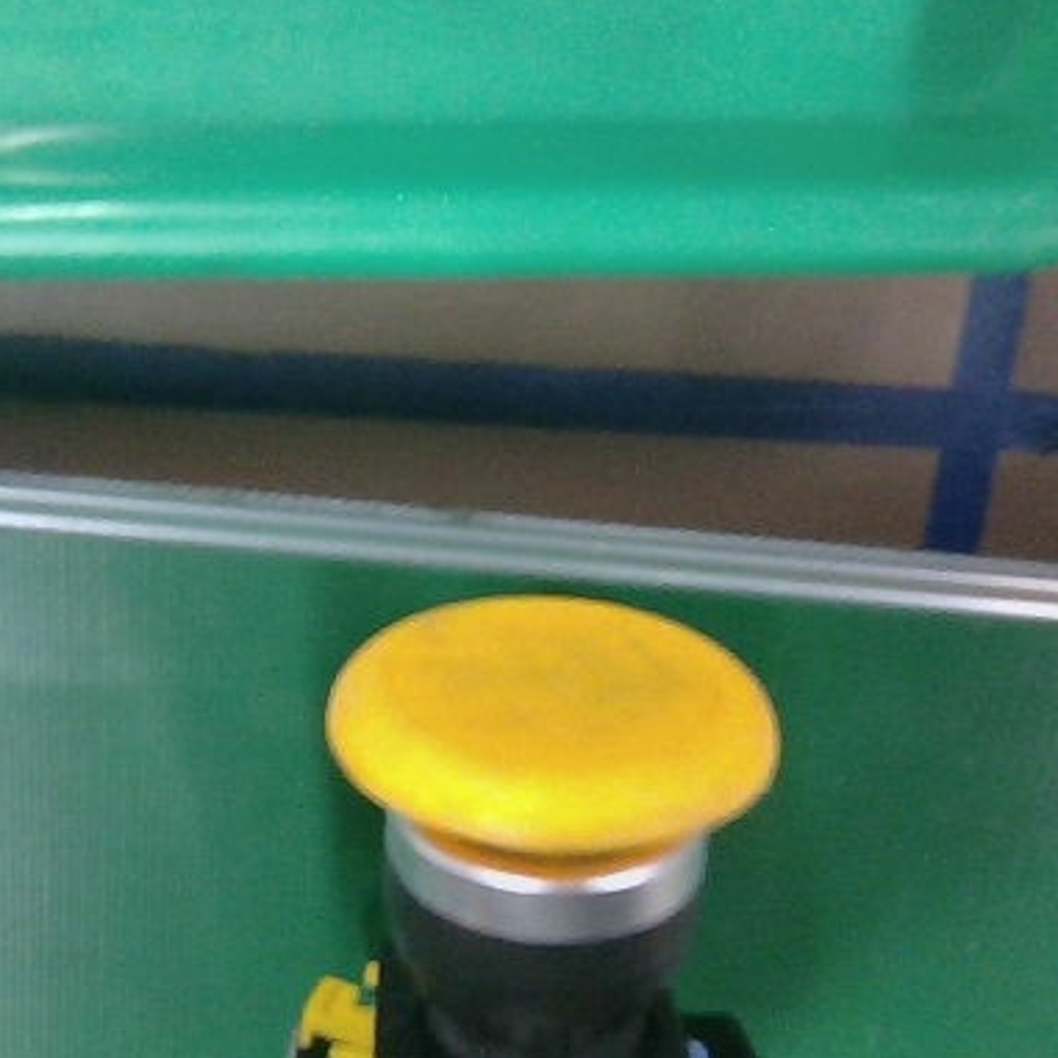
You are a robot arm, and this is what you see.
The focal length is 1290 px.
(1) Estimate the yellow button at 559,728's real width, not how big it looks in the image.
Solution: Somewhere near 4.4 centimetres.
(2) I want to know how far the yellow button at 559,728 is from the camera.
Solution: Somewhere near 12.4 centimetres.
